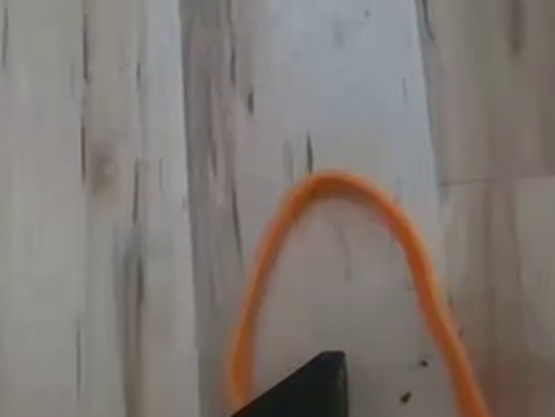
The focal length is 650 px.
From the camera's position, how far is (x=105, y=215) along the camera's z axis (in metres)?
0.120

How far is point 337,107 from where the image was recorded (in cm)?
11.9

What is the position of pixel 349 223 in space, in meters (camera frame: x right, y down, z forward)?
(0.013, 0.003, 0.113)

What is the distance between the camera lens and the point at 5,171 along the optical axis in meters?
0.124

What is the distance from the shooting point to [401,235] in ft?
0.366

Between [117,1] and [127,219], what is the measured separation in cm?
4.0

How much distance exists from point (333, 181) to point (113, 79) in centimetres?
4.3

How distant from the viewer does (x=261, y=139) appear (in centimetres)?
11.9

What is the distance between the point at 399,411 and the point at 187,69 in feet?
0.232

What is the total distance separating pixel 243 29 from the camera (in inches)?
4.89

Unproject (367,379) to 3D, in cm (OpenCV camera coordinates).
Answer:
(1.5, 2.9, 10.7)

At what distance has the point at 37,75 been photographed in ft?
0.417

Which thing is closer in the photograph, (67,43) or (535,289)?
(535,289)

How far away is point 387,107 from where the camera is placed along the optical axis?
0.385ft

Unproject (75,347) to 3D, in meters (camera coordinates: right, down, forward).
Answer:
(-0.032, 0.023, 0.115)

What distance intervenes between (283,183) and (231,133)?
0.013m

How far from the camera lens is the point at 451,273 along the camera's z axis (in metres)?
0.109
